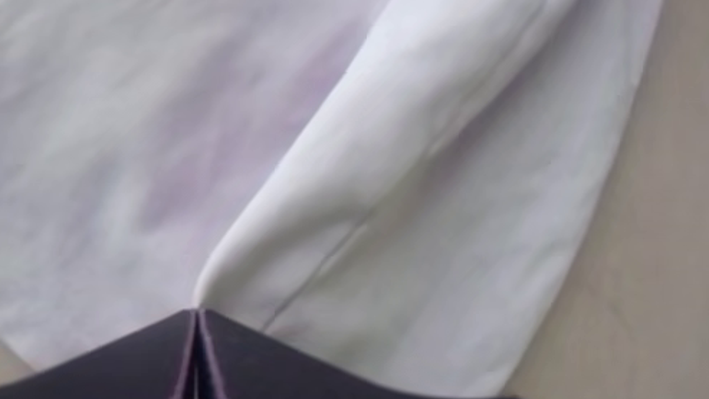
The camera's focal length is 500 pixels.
the spot at pixel (594, 380) depth: 21 centimeters
the spot at pixel (59, 92) depth from viewpoint: 13 centimeters
the spot at pixel (117, 291) depth (from camera): 14 centimeters
the spot at pixel (16, 124) distance to camera: 12 centimeters
real distance the spot at pixel (591, 41) to the spot at pixel (114, 154): 20 centimeters
Euclidean distance the spot at pixel (59, 92) to the spot at pixel (180, 66): 4 centimeters
